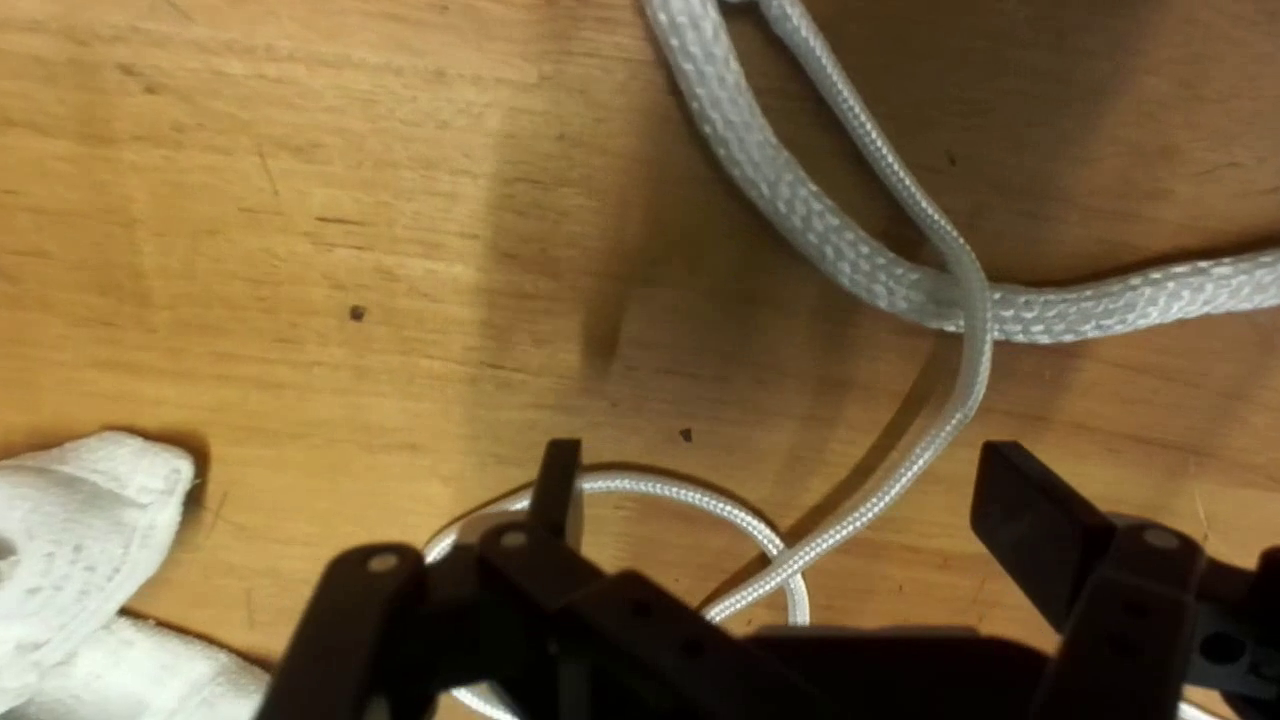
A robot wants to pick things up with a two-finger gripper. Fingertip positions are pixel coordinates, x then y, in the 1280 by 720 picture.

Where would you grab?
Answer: [[787, 497], [847, 558]]

